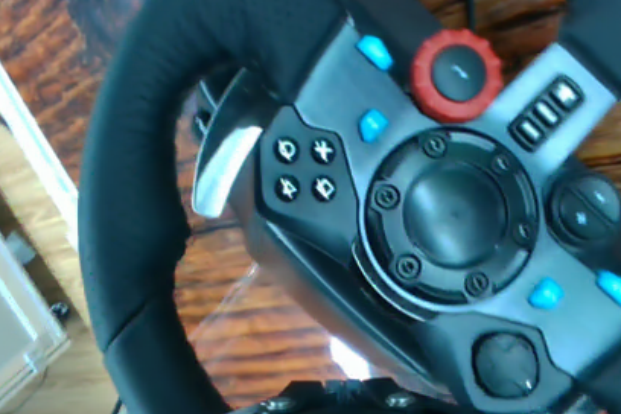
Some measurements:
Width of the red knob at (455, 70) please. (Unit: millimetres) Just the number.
36
